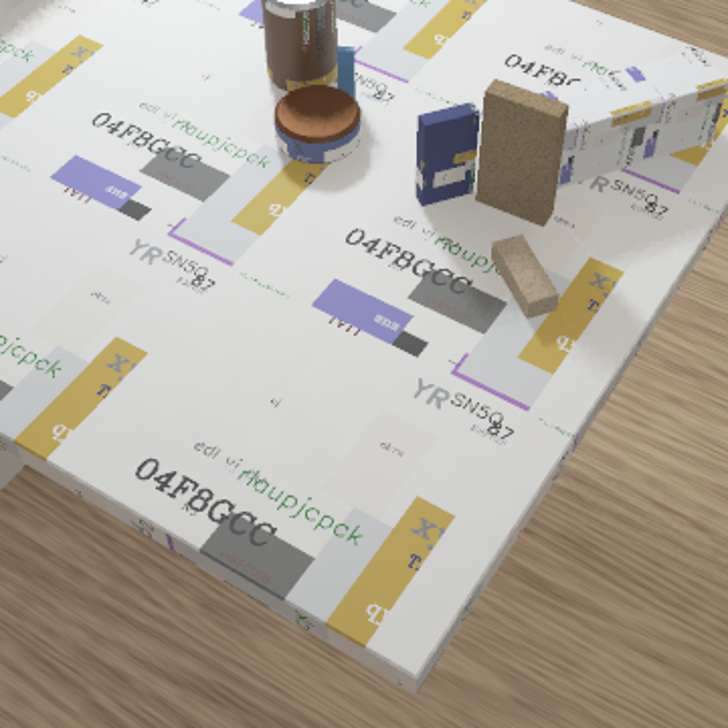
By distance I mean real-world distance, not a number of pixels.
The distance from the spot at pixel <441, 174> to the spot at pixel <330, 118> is 13 cm.
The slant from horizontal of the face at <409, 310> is 0 degrees.
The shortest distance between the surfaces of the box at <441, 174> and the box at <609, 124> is 5 cm.
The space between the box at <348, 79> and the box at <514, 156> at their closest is 18 cm.
